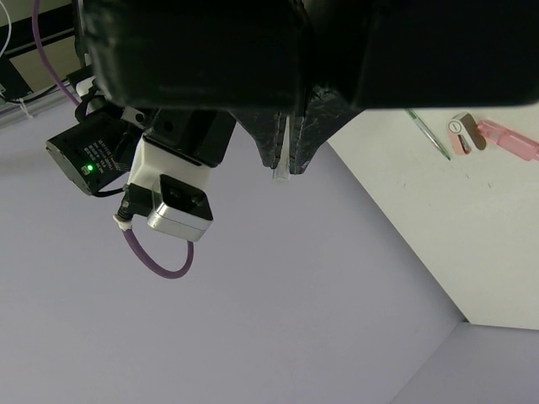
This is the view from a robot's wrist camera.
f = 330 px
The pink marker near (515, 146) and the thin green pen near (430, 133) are 0.135 m apart.
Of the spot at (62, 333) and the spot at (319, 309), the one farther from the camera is the spot at (319, 309).
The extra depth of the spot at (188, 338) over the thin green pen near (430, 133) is 0.111 m.
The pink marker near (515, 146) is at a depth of 0.459 m.
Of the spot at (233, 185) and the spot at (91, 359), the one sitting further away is the spot at (233, 185).
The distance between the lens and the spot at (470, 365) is 0.664 m.
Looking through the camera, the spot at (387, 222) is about 0.850 m away.
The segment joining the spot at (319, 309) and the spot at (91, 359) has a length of 0.479 m.
